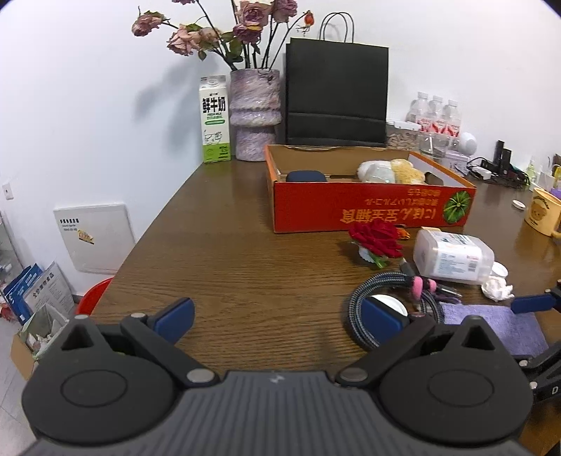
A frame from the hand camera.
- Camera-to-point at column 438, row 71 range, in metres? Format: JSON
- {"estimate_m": 0.592}
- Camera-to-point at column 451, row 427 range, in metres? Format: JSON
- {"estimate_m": 0.034}
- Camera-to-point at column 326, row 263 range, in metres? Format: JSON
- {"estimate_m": 0.291}
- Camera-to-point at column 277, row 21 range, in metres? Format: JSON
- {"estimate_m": 0.432}
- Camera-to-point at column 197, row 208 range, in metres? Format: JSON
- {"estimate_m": 0.415}
